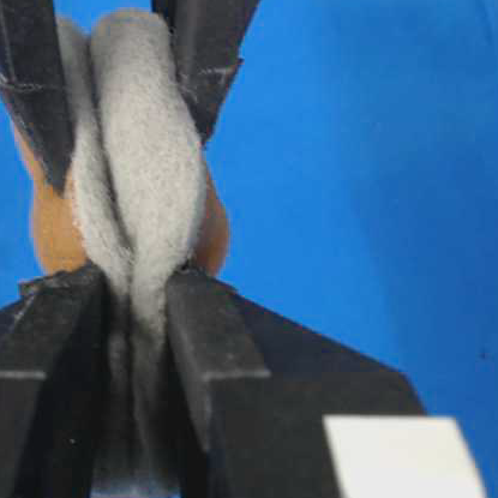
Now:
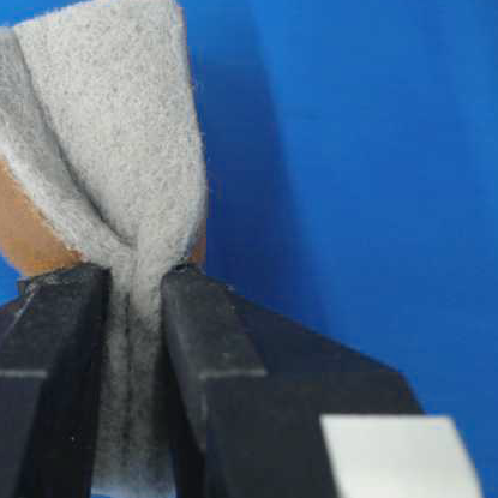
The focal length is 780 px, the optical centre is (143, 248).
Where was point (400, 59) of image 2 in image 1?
out of view
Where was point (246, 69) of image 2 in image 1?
[462, 332]
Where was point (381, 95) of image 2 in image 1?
out of view
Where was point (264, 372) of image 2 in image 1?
on the gripper
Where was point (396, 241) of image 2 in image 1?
out of view
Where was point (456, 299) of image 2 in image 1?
out of view
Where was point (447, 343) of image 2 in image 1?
out of view
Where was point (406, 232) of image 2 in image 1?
out of view
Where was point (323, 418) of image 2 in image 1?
on the gripper
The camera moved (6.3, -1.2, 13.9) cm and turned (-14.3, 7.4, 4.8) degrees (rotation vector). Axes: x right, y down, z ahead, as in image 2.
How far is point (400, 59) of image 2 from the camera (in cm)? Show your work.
Match in image 1: out of view, so can't triangulate
Estimated depth ≈ 19.8 cm
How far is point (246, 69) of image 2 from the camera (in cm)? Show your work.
Match in image 1: (462, 332)
Lens distortion: small
Without the rotation = (462, 332) rotated by (14.3, -7.4, -4.8) degrees = (349, 115)
Disparity in x = 349 − 246 = 103 px
Pixels from centre = 349 − 143 = 206 px
Depth = (focal length × move right − pixels from centre × move ahead) / disparity = (780 × 6.3 − 206 × 13.9) / 103 = (4914 − 2863.4) / 103 = 2050.6 / 103 = 19.9 cm
